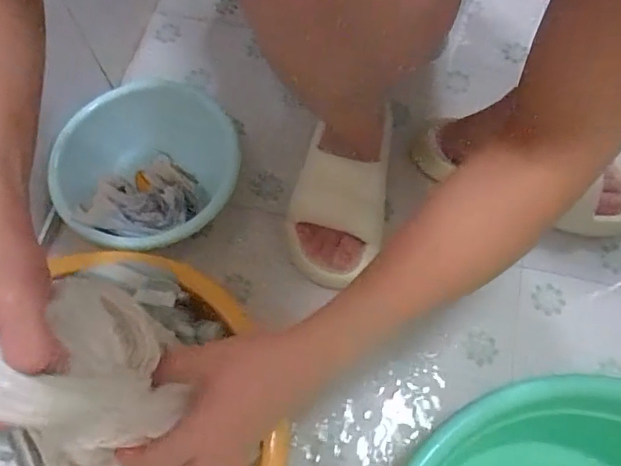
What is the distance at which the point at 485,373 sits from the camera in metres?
0.60

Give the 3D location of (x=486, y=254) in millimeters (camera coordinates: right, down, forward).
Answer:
(112, 14, 338)

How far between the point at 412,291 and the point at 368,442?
0.31m

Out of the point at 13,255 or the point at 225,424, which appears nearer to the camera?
the point at 13,255

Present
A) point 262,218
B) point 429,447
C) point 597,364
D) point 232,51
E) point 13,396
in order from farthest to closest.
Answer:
1. point 232,51
2. point 262,218
3. point 597,364
4. point 429,447
5. point 13,396

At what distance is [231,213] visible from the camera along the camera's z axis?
710mm

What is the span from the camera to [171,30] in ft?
2.73

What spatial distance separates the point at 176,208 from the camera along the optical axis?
63.3cm

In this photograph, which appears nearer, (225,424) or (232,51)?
(225,424)

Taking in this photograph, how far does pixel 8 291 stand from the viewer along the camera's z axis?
0.25 meters

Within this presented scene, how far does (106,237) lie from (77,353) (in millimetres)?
345

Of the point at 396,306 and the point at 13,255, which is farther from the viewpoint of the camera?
the point at 396,306

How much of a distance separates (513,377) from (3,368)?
1.698 ft

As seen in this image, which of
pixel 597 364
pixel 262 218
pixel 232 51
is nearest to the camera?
pixel 597 364

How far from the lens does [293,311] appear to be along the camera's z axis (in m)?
0.68

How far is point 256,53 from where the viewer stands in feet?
2.62

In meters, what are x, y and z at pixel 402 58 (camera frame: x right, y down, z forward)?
(0.097, -0.185, 0.561)

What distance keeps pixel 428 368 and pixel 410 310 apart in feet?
0.98

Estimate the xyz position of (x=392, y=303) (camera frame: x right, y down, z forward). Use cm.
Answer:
(5.3, 4.5, 34.0)

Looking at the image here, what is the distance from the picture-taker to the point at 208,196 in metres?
0.67

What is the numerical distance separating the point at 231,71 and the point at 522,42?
427 millimetres

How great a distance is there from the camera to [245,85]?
79.1 centimetres

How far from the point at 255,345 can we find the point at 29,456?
0.24 m
